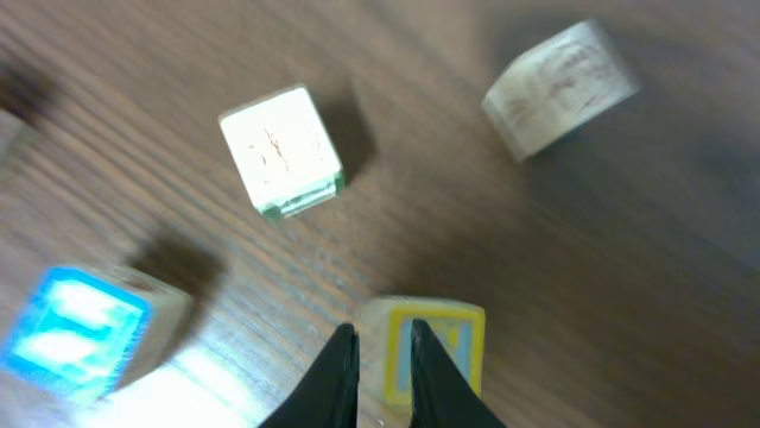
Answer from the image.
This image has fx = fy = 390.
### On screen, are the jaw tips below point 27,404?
No.

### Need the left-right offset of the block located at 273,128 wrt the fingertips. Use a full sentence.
Taken left-right from the claw, the block located at 273,128 is located 3.3 centimeters to the left.

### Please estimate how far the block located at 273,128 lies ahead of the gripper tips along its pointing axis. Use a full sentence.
The forward offset of the block located at 273,128 from the gripper's fingertips along the approach axis is 4.9 centimeters.

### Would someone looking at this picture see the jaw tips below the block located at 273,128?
Yes.

